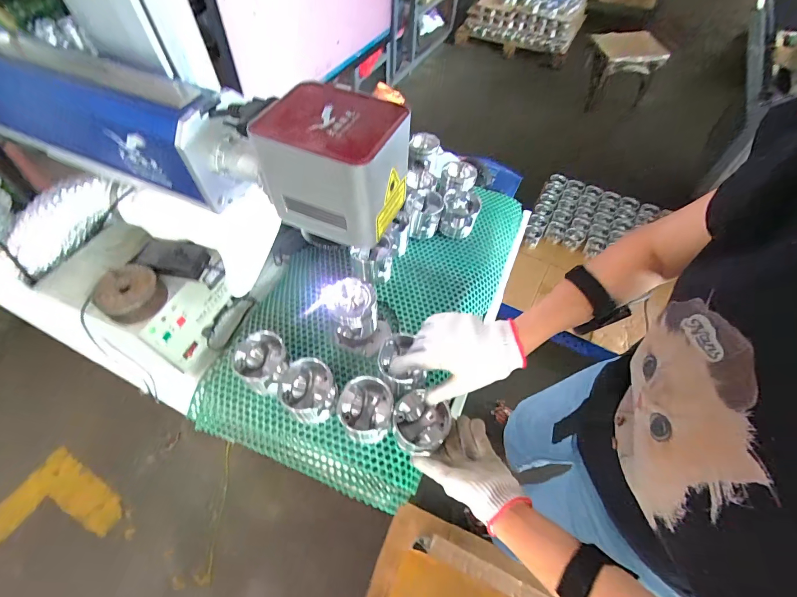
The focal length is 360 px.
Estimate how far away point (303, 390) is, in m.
0.51
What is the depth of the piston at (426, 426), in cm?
51.5
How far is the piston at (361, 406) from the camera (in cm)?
52.3
